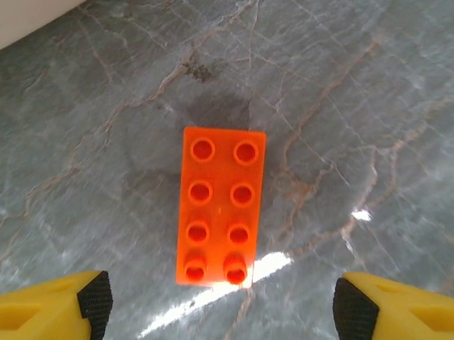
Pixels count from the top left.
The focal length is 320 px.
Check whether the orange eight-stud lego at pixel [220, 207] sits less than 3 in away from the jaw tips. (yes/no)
Yes.
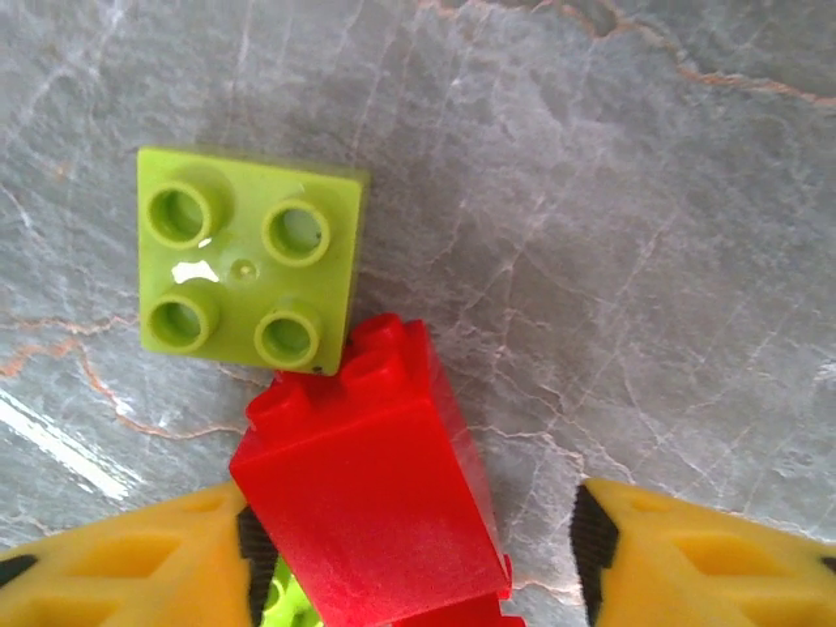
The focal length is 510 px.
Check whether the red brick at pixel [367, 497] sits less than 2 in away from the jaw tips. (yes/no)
Yes.
